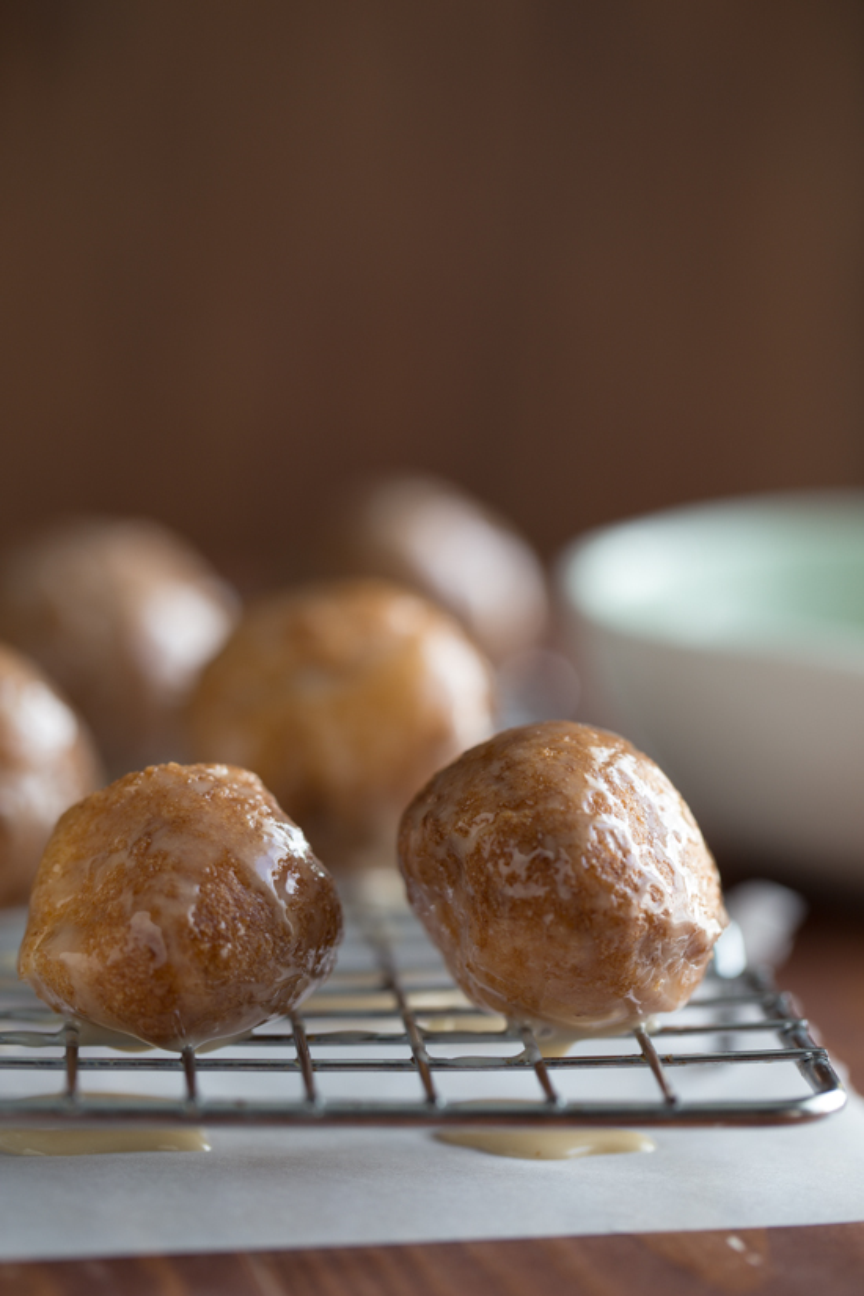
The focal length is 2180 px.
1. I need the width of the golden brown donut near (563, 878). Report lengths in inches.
Close to 1.6 in.
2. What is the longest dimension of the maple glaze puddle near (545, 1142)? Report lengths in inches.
Around 1.0 in long.
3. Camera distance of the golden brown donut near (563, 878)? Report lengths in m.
Maybe 0.255 m.
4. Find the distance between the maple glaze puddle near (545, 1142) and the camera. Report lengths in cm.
It's 25.9 cm away.
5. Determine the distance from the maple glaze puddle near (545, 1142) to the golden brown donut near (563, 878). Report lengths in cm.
~3.2 cm
